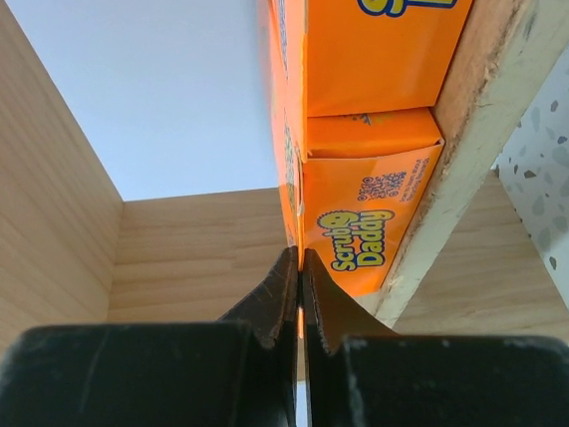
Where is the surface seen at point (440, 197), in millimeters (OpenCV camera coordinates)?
(47, -5, 116)

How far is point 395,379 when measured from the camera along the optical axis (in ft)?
0.10

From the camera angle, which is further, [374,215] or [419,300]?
[419,300]

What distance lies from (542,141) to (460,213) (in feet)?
0.99

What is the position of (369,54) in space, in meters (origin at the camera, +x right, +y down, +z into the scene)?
(0.020, -0.038, 0.092)

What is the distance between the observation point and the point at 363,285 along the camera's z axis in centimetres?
16.8

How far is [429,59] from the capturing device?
3.70 inches

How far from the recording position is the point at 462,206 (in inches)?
4.81

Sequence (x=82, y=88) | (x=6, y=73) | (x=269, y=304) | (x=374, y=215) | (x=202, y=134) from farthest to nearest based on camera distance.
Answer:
(x=202, y=134)
(x=82, y=88)
(x=6, y=73)
(x=374, y=215)
(x=269, y=304)

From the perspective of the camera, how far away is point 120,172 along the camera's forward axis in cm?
51.7

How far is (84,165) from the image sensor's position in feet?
1.11

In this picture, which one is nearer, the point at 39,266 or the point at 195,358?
the point at 195,358

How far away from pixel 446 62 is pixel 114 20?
37.6 centimetres

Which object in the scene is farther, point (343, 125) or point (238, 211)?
point (238, 211)

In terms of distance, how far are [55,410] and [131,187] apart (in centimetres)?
54.7

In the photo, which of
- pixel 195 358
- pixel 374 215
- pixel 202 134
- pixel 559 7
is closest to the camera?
pixel 195 358

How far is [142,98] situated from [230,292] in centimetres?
24.8

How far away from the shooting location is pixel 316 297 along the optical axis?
9.5 centimetres

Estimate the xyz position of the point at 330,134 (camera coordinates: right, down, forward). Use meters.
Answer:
(0.012, -0.021, 0.105)

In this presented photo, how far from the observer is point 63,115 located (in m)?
0.31

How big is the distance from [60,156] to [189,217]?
0.14 m

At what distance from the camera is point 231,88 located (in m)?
0.45
